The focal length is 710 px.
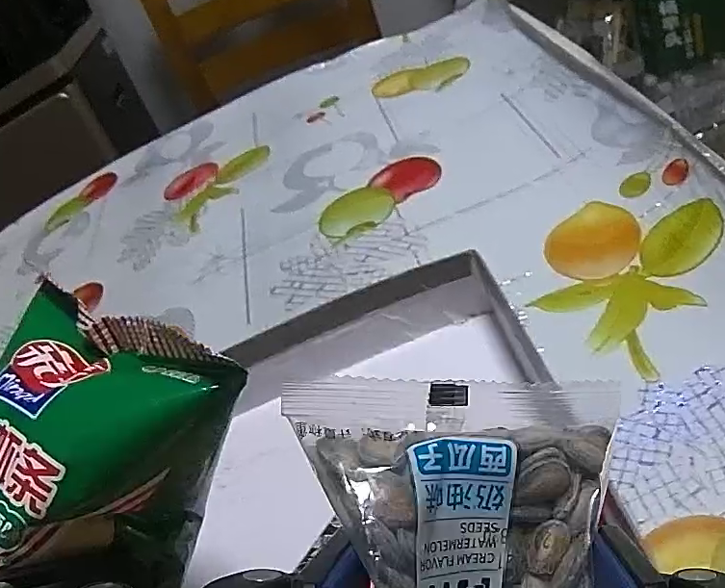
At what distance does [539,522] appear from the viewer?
0.396 ft

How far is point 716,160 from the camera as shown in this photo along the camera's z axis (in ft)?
1.07

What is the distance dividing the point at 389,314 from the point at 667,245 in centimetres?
14.3

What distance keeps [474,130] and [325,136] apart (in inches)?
5.50

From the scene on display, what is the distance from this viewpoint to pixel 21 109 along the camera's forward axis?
1184mm

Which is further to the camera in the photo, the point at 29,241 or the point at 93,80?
the point at 93,80

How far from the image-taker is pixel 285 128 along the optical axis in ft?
2.08

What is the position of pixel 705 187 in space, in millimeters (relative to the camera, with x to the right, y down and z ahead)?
(172, -58, 335)

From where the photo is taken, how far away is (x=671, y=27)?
1444 millimetres

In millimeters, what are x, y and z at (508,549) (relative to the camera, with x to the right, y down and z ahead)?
(25, 45, 120)

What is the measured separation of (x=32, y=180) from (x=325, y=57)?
2.017 ft

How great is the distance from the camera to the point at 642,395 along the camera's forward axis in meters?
0.28

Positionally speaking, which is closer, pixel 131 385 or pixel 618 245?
pixel 131 385

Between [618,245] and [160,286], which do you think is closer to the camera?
[618,245]

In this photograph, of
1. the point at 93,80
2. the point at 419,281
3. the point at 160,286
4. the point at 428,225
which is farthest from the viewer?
the point at 93,80

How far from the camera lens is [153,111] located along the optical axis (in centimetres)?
157.3

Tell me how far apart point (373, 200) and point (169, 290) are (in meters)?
0.16

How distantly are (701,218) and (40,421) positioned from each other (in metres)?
0.30

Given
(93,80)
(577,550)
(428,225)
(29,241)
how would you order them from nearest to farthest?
(577,550)
(428,225)
(29,241)
(93,80)

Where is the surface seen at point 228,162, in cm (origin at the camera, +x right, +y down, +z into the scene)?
(-12.1, -11.8, 62.7)

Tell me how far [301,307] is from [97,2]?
50.55 inches

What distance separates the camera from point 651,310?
314 mm

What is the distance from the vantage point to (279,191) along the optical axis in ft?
1.79
